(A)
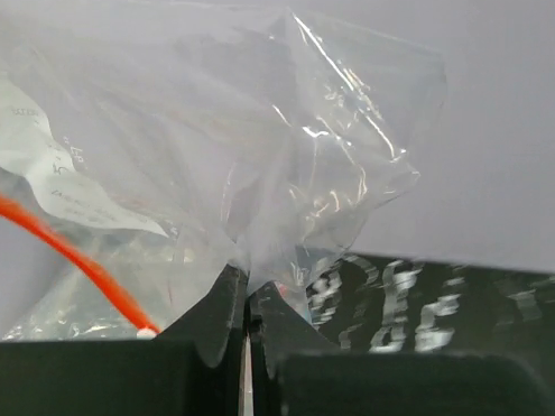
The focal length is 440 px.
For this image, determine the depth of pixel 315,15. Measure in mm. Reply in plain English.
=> 258 mm from the camera.
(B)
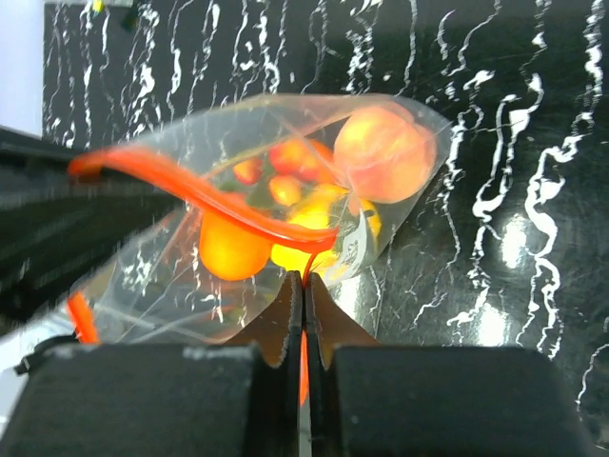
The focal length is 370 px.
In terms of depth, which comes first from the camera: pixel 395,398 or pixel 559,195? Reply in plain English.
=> Pixel 395,398 is closer.
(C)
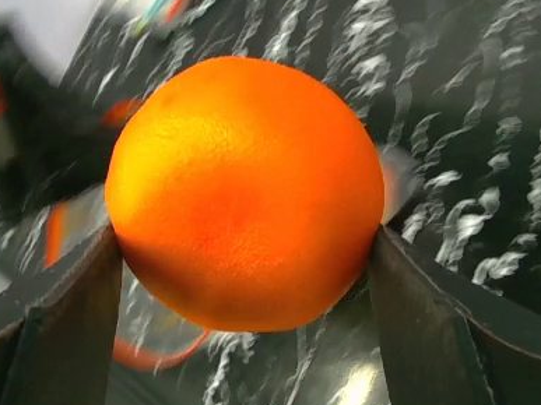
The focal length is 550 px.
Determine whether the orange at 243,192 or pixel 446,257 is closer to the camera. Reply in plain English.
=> The nearer one is the orange at 243,192.
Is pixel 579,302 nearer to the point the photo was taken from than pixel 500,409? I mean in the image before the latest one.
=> No
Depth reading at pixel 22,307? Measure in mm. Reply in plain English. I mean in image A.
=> 461 mm from the camera.
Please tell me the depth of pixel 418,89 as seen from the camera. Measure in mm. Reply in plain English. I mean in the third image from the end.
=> Roughly 279 mm from the viewpoint.
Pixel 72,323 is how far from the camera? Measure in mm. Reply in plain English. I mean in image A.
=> Roughly 426 mm.
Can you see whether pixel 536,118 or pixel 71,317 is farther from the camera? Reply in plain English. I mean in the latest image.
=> Pixel 536,118 is deeper.
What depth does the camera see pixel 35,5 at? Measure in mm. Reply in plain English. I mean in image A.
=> It's roughly 289 mm from the lens.
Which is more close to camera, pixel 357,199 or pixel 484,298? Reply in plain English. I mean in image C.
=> Pixel 484,298, by the look of it.
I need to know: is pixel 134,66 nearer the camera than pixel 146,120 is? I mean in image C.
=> No
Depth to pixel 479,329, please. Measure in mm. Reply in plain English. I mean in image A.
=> It's roughly 386 mm from the lens.
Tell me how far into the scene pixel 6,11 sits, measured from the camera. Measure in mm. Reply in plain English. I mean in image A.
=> It's 296 mm away.
